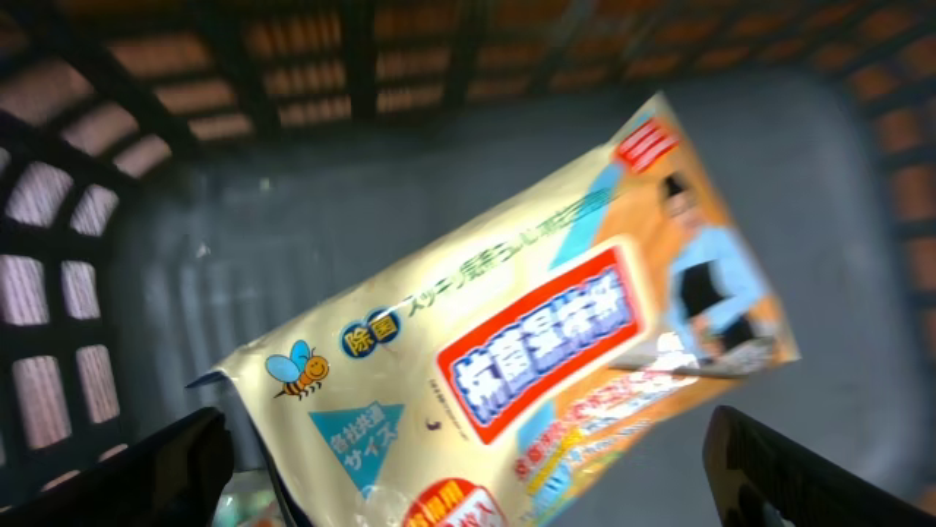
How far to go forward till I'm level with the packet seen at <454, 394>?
2.3 inches
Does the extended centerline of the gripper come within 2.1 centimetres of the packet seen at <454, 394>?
No
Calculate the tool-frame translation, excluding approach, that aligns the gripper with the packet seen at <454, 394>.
0.2 inches left, then 1.6 inches down
